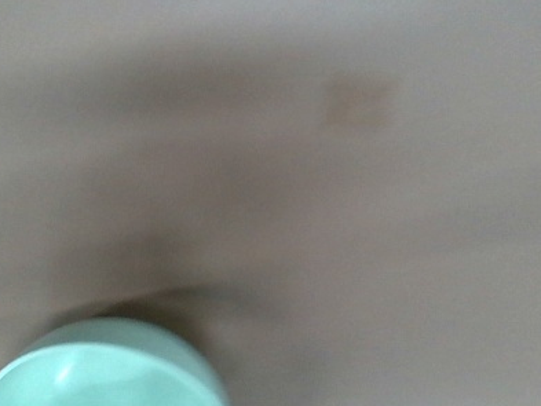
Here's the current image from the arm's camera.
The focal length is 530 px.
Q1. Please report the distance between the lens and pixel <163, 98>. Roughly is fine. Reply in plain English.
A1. It's 0.25 metres away.

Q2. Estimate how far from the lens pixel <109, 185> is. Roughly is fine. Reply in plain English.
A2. Somewhere near 0.26 metres.

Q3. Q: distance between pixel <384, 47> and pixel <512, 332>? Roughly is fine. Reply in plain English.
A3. They're about 0.17 metres apart.

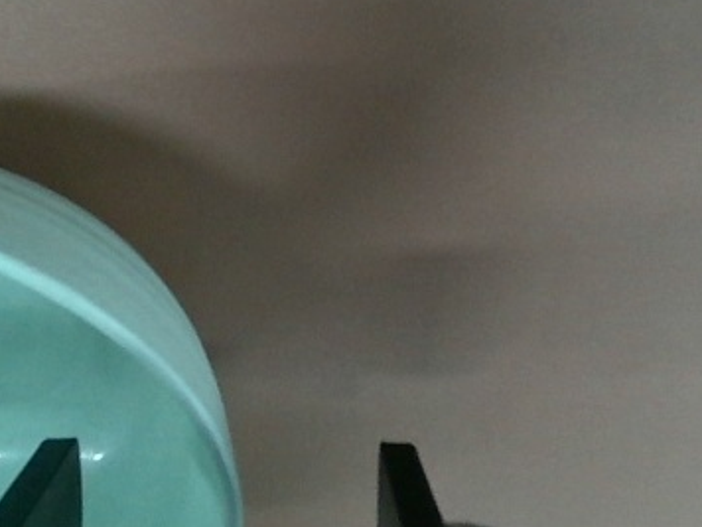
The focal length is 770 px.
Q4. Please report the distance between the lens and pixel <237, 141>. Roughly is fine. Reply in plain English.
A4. It's 0.15 metres away.

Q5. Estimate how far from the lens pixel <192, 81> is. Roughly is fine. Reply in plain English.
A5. Somewhere near 0.15 metres.

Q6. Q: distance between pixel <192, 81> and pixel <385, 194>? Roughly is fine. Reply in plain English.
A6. They're about 0.05 metres apart.

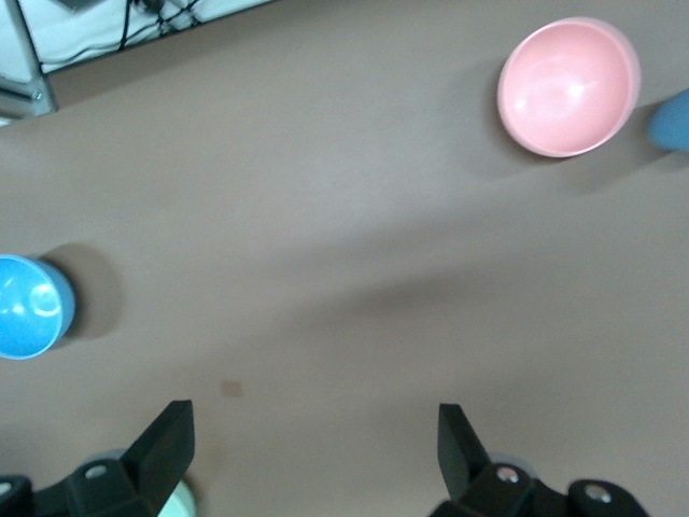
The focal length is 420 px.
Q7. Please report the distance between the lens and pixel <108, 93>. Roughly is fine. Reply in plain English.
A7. It's 0.53 metres away.

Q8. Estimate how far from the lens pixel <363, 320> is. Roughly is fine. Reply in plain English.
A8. Somewhere near 0.54 metres.

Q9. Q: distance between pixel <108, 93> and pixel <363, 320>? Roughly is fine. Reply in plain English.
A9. They're about 0.44 metres apart.

